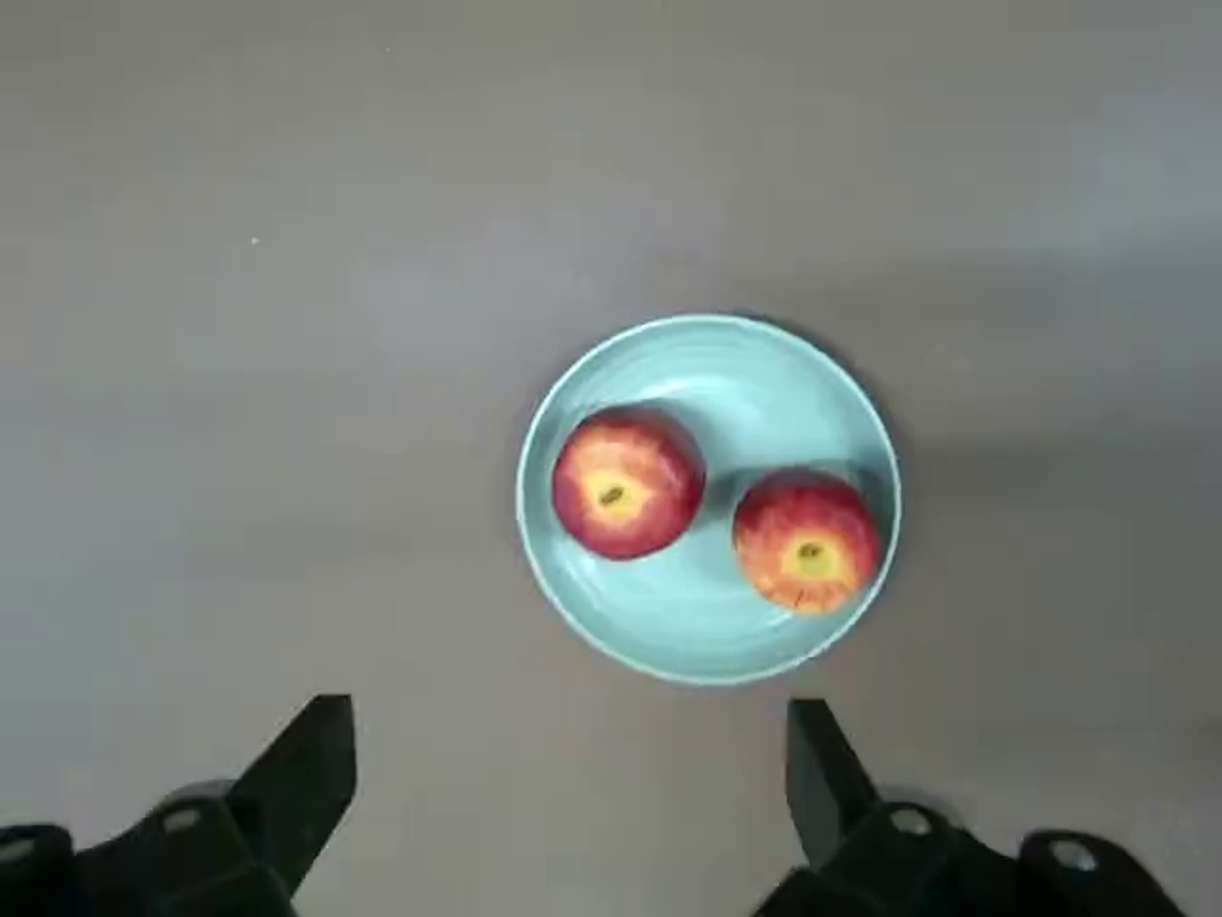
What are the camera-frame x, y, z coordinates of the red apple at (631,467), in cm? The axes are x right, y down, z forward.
(0.8, -0.1, 34.4)

